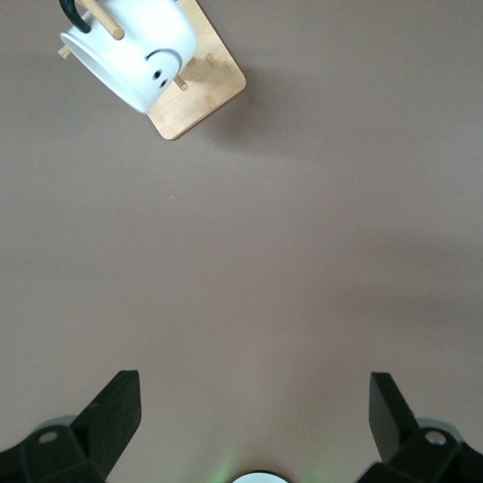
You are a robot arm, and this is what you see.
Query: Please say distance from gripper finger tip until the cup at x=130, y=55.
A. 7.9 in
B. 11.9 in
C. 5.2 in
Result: B. 11.9 in
